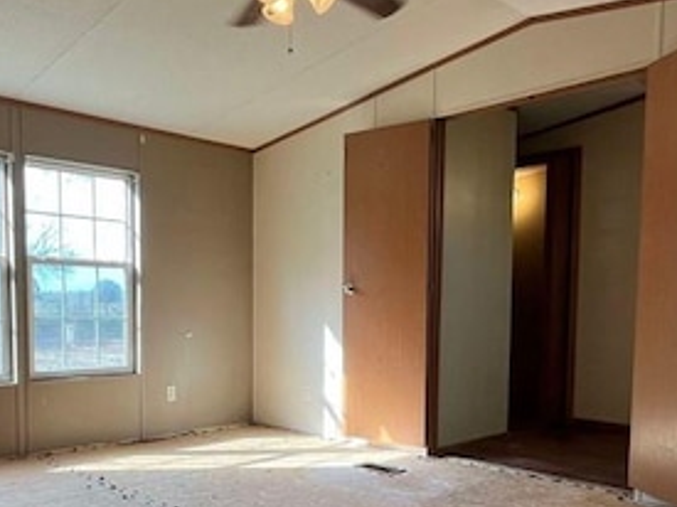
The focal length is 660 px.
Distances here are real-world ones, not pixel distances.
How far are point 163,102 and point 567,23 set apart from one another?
2500mm

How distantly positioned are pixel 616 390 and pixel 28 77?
15.9 ft

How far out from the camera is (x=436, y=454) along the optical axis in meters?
4.34

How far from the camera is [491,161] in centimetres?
507

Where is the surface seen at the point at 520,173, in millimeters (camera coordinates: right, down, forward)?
(1577, -631, 6215)

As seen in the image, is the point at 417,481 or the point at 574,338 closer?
the point at 417,481

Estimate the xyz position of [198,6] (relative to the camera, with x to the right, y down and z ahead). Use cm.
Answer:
(-71, -116, 345)

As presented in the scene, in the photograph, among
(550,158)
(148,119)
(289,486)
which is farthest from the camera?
(550,158)

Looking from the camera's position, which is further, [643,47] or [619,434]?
[619,434]

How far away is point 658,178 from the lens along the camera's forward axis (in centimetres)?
352

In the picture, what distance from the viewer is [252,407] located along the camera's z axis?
18.4ft

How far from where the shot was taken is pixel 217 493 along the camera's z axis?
11.1ft

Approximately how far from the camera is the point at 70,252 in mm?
4606

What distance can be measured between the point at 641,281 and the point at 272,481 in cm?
226

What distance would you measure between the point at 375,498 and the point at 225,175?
314 centimetres

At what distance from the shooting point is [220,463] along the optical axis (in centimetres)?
408

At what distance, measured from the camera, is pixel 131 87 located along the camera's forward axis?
14.1 ft

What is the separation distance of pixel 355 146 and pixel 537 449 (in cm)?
248

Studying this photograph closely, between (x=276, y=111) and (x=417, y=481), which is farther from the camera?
(x=276, y=111)

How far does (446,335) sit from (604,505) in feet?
5.19

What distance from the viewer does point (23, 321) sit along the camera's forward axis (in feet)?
14.0

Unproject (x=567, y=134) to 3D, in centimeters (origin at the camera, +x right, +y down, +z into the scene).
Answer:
(189, -92, 599)

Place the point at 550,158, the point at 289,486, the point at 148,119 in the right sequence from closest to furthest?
the point at 289,486, the point at 148,119, the point at 550,158
